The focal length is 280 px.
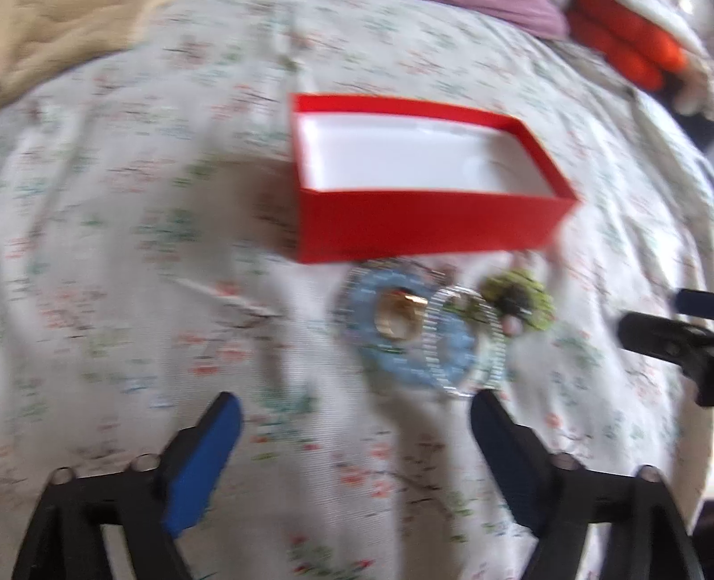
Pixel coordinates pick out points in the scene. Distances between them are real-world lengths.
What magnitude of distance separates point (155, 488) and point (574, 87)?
24.23 inches

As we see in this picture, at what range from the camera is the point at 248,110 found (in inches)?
8.98

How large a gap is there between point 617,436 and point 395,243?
8.40 inches

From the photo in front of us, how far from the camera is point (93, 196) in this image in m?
0.181

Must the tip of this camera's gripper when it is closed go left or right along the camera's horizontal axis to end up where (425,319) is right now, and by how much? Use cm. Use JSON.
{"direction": "right", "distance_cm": 4.0}

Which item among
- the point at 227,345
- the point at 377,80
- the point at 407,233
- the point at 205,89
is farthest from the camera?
the point at 377,80

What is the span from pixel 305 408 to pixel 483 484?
0.104 m

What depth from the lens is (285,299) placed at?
0.563 feet

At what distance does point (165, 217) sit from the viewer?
0.179 meters

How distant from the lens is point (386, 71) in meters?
0.289

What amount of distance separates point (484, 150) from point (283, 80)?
193mm

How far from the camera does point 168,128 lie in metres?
0.211

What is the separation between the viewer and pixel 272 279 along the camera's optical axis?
17.3 cm

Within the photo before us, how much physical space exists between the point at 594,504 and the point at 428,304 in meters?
0.150

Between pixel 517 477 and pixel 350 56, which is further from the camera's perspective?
pixel 350 56

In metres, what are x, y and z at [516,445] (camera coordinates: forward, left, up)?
(0.077, -0.044, -0.040)

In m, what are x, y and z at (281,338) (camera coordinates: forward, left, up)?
(0.164, 0.039, -0.020)

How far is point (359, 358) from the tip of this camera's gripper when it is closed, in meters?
0.044

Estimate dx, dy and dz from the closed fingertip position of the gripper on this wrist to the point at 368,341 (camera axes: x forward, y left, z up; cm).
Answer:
(4.8, -0.6, 1.2)

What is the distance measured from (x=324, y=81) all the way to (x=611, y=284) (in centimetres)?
32.3

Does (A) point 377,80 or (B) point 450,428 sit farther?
(A) point 377,80

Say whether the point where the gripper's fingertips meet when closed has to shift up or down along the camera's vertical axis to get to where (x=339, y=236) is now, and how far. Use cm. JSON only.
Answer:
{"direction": "up", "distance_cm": 6.8}

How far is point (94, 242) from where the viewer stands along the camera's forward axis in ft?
0.551

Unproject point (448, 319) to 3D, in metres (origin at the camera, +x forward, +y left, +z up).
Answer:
(0.190, -0.054, -0.011)

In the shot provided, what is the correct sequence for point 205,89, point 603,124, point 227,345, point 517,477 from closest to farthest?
point 517,477 < point 227,345 < point 205,89 < point 603,124

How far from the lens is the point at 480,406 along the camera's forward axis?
10.2cm
